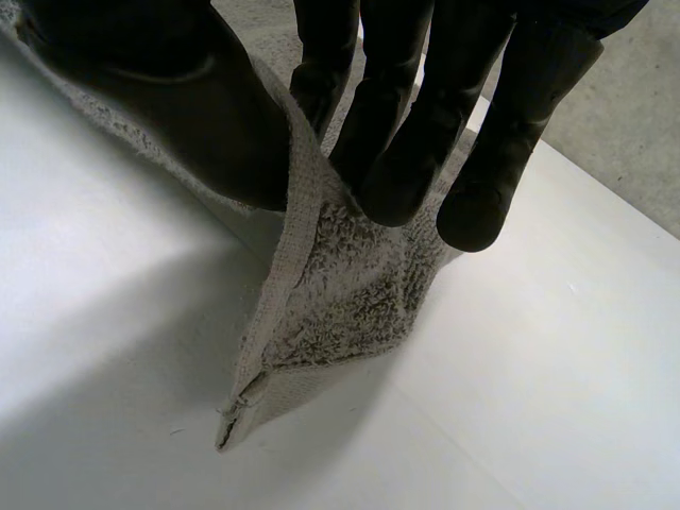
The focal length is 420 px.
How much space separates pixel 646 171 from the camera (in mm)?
535

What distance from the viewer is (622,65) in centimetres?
51.0

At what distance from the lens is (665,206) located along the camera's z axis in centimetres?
53.8

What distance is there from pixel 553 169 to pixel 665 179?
0.14 m

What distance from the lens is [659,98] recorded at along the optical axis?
0.50 metres

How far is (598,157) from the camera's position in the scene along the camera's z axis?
0.56 metres

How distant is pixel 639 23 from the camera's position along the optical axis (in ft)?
1.60

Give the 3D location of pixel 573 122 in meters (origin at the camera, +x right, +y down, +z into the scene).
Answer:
(0.319, -0.174, 0.559)

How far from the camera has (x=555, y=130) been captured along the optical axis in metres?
0.57

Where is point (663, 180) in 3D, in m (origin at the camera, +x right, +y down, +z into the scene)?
(0.417, -0.091, 0.528)

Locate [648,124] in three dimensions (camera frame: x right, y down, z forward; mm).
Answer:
(390, -158, 517)

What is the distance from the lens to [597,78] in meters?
0.53

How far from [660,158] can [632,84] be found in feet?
0.33

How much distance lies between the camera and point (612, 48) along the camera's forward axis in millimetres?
509
